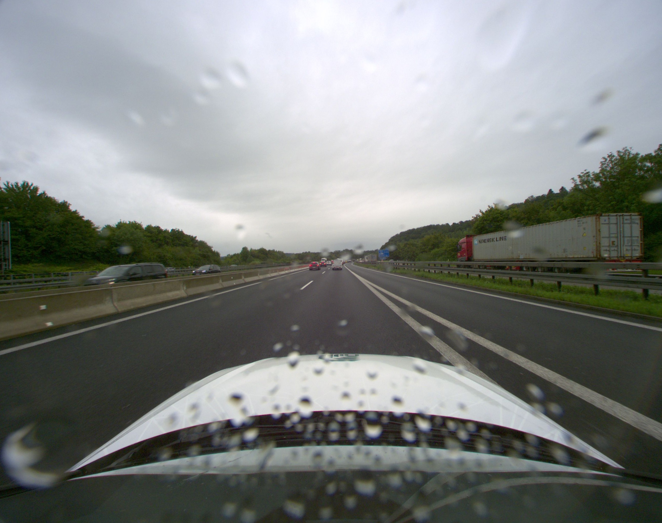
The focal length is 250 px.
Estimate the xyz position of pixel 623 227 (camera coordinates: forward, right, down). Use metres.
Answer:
(13.14, 15.27, -1.69)

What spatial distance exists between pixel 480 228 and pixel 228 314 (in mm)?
42642

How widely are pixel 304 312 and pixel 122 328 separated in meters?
4.44

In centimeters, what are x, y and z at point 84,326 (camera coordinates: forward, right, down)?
(623, -632, 165)

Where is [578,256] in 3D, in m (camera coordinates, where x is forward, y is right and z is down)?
(15.07, 14.80, -0.20)

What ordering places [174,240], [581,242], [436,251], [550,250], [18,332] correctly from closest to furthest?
1. [18,332]
2. [581,242]
3. [550,250]
4. [436,251]
5. [174,240]

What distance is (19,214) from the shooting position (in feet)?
116

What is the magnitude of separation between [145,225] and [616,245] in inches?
3416

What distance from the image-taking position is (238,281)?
17.1 m

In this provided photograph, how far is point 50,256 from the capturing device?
131 ft

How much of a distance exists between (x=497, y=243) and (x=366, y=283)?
13871mm

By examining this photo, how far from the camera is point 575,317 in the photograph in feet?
20.7

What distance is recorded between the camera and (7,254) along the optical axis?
97.0 feet

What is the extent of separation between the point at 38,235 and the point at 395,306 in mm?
54664

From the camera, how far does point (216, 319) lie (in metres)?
6.81

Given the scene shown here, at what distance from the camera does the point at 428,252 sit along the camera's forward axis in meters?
70.0

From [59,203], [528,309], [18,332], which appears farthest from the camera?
[59,203]

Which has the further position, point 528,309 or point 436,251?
point 436,251

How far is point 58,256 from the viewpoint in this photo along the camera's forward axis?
42.1 meters

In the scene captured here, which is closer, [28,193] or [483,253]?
[483,253]

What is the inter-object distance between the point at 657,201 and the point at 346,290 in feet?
141

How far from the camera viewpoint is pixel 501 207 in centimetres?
3919

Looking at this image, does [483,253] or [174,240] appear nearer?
[483,253]
